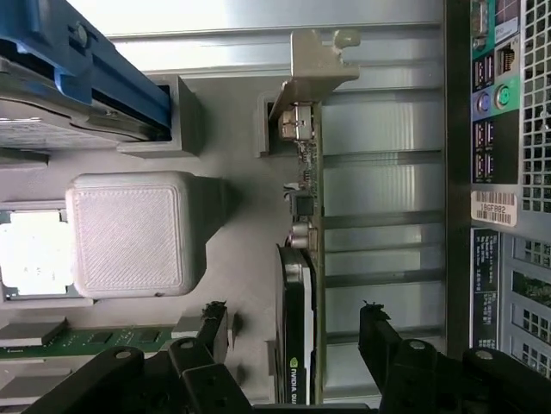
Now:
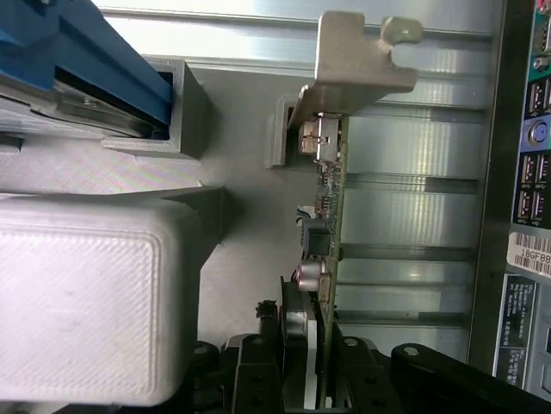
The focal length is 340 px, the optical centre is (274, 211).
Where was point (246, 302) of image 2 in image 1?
[250, 274]
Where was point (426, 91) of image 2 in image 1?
[389, 77]
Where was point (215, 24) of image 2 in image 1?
[200, 39]
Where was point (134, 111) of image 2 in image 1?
[143, 118]
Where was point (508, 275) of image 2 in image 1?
[474, 229]
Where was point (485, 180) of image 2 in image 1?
[445, 149]
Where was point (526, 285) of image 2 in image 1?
[491, 236]
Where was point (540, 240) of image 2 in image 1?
[492, 194]
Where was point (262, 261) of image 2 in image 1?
[260, 238]
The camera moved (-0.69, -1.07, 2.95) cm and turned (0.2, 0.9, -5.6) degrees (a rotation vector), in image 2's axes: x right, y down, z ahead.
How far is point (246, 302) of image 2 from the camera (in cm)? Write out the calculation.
In image 1: (250, 274)
Lens distortion: small
With the camera's turn undone = (250, 274) rotated by (-0.2, -0.9, 5.6) degrees = (239, 272)
Disparity in y = 272 - 302 = -30 px
Pixels from centre = 272 - 211 = 61 px
Depth = (focal length * move down - pixels from centre * move ahead) / disparity = (340 * (-1.07) - 61 * 2.95) / (-30) = (-363.8 - 179.95) / (-30) = -543.75 / (-30) = 18.1 cm
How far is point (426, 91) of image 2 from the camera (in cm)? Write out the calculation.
In image 1: (389, 77)
Lens distortion: small
With the camera's turn undone = (389, 77) rotated by (-0.2, -0.9, 5.6) degrees = (395, 91)
Disparity in x = 395 - 426 = -31 px
Pixels from centre = 395 - 274 = 121 px
Depth = (focal length * move right - pixels from centre * move ahead) / disparity = (340 * (-0.69) - 121 * 2.95) / (-31) = (-234.6 - 356.95) / (-31) = -591.55 / (-31) = 19.1 cm
